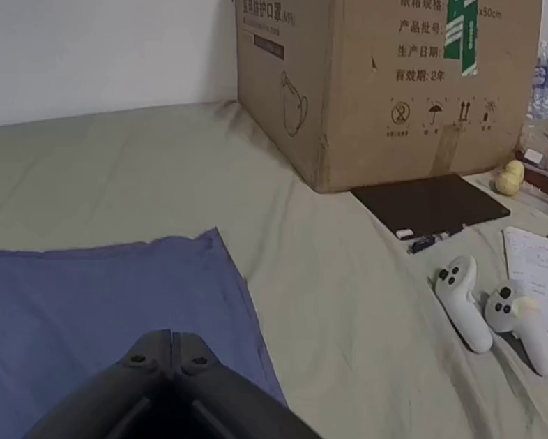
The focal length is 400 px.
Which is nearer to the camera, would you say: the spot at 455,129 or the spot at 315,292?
spot at 315,292
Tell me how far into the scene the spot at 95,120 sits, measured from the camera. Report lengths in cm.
96.7
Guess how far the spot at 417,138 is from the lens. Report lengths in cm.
70.5
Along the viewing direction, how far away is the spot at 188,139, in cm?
87.0
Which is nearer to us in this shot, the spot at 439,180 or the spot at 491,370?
spot at 491,370
